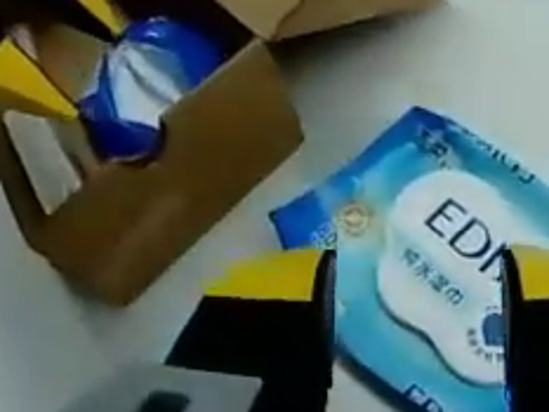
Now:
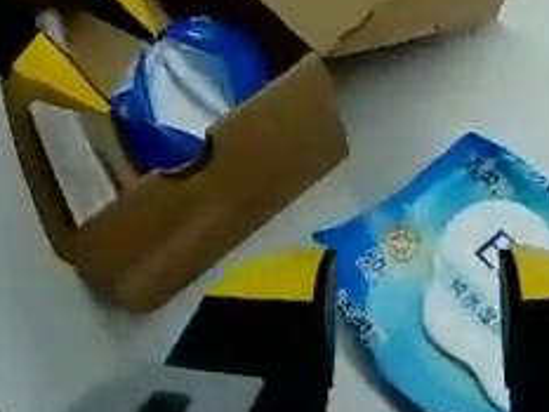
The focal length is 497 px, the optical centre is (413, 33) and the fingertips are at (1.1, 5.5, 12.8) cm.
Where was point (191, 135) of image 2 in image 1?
[148, 126]
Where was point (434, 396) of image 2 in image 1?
[394, 366]
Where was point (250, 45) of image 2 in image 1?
[205, 42]
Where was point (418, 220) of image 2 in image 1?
[368, 193]
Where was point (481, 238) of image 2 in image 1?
[431, 208]
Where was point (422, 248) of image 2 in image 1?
[375, 221]
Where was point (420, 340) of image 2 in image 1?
[377, 311]
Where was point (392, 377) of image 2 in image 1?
[351, 348]
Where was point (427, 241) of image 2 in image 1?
[379, 214]
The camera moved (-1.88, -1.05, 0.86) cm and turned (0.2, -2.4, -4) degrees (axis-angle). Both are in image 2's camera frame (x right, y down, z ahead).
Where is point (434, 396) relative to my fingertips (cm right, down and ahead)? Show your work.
In image 1: (394, 366)
Lens distortion: too large to triangulate
Depth by eye ≈ 16.1 cm
Right of the camera ≈ 0.8 cm
Down from the camera ≈ 14.6 cm
Offset = (right, down, depth) − fingertips = (0.8, 14.6, 16.1) − (1.1, 5.5, 12.8) = (-0.3, 9.1, 3.3) cm
Would closing now pinch that exact spot? no
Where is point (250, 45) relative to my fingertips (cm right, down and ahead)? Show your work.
In image 1: (205, 42)
Lens distortion: too large to triangulate
Depth by eye ≈ 27.0 cm
Right of the camera ≈ -9.2 cm
Down from the camera ≈ 0.7 cm
Offset = (right, down, depth) − fingertips = (-9.2, 0.7, 27.0) − (1.1, 5.5, 12.8) = (-10.3, -4.8, 14.2) cm
Would closing now pinch that exact spot? no
